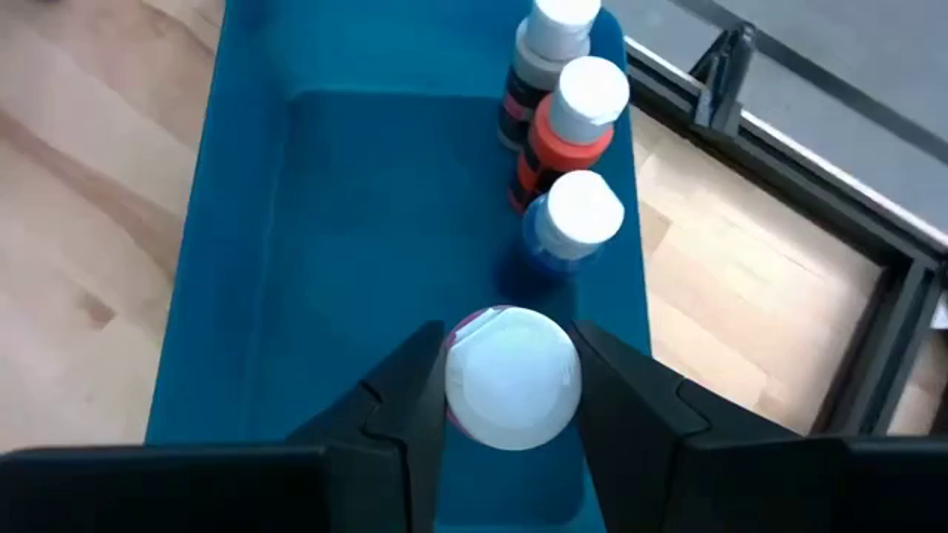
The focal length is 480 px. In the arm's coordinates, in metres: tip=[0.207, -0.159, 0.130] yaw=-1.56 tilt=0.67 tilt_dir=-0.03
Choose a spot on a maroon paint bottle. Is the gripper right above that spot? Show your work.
Maroon paint bottle: at (511, 376)
Spot straight below the gripper: (517, 344)
Error right in the image: about -0.003 m
Error up in the image: about -0.009 m
Image right, in the arm's axes = (cos(yaw), sin(yaw)) = (cos(-1.56), sin(-1.56)) = (0.011, -1.000)
Image up, in the arm's axes = (-sin(yaw), cos(yaw)) = (1.000, 0.011)
Move = error right * image right + error up * image up = -0.003 * (0.011, -1.000) + (-0.009) * (1.000, 0.011) = (-0.009, 0.003) m
Target = tip + move = (0.207, -0.159) + (-0.009, 0.003) = (0.198, -0.156) m
Length of the move = sqrt((-0.009)^2 + 0.003^2) = 0.009 m
Lined up (within 0.02 m)? 0.009 < 0.02, so yes
